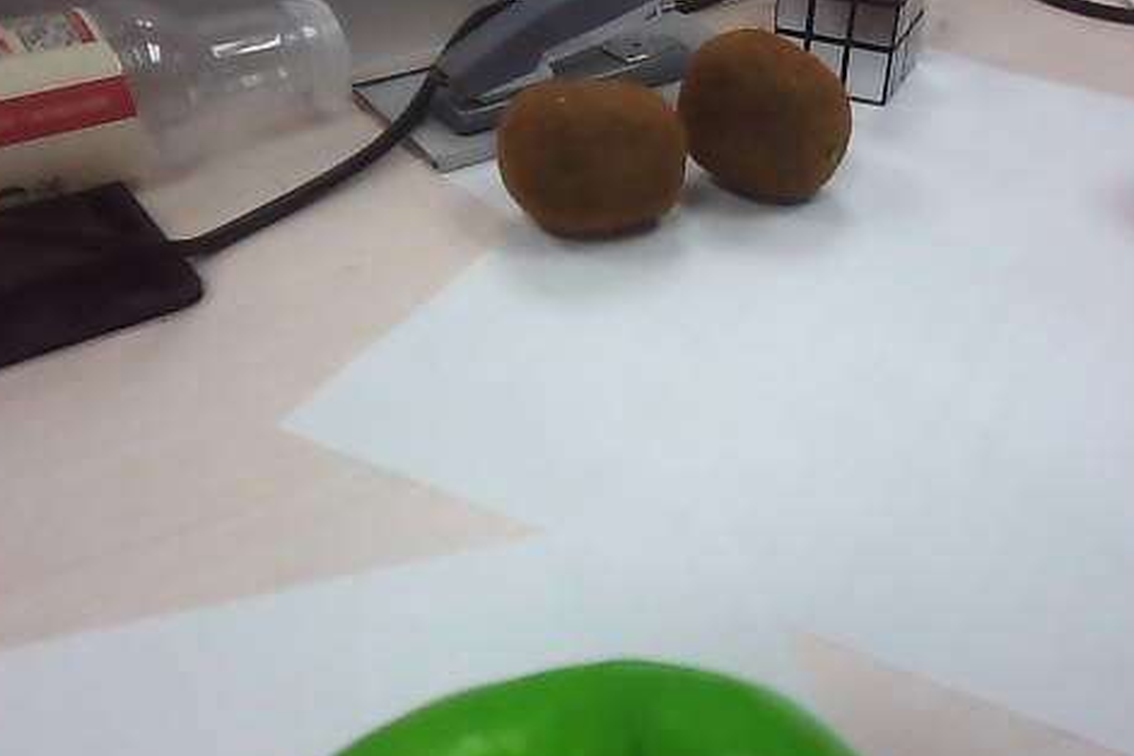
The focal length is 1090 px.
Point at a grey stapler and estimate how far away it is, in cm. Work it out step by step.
Pixel: (594, 20)
Endpoints: (432, 107), (661, 4)
Size in the image = sqrt((661 - 432)**2 + (107 - 4)**2) = 251 px
True size ~ 11.6 cm
Distance from the camera = focal length * true size / size in the image = 1090 * 11.6 / 251 = 50.4 cm
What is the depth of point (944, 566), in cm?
30.5
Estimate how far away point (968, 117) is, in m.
0.51
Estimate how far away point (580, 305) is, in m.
0.39
